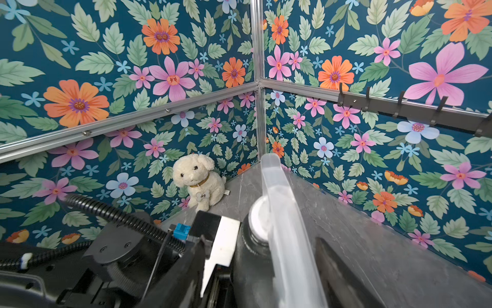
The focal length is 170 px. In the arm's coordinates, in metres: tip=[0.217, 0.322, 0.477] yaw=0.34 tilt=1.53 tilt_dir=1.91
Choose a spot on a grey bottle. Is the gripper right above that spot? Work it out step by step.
Grey bottle: pixel (249, 262)
Spot straight below the gripper: below the image
Offset right in the image ≈ -0.008 m
Offset up in the image ≈ 0.023 m
Image right, in the arm's axes = (cos(yaw), sin(yaw)) = (cos(0.34), sin(0.34)) = (0.943, 0.333)
Image up, in the arm's axes = (-sin(yaw), cos(yaw)) = (-0.333, 0.943)
Move = offset right · image right + offset up · image up = -0.008 · (0.943, 0.333) + 0.023 · (-0.333, 0.943) = (-0.015, 0.019) m
Target = tip + move = (0.217, 0.322) + (-0.015, 0.019) = (0.202, 0.341) m
Length of the move = √((-0.015)² + 0.019²) = 0.024 m
Lined up (within 0.02 m)? 0.024 ≥ 0.02, so no
